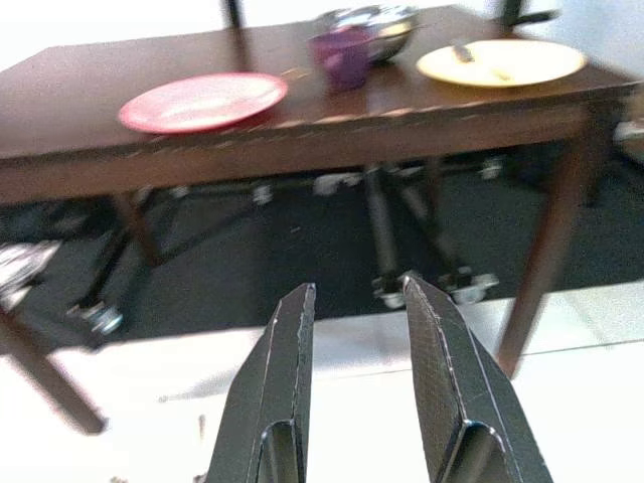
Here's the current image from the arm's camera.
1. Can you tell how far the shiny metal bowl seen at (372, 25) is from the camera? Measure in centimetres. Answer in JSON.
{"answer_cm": 63.2}
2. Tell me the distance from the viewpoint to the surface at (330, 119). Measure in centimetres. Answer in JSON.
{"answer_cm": 49.4}
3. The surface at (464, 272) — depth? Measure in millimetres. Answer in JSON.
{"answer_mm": 1071}
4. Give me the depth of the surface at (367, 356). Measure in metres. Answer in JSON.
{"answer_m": 1.035}
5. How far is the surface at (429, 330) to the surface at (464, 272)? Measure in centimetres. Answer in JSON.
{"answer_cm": 104.3}
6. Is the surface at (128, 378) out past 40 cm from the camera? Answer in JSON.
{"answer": true}
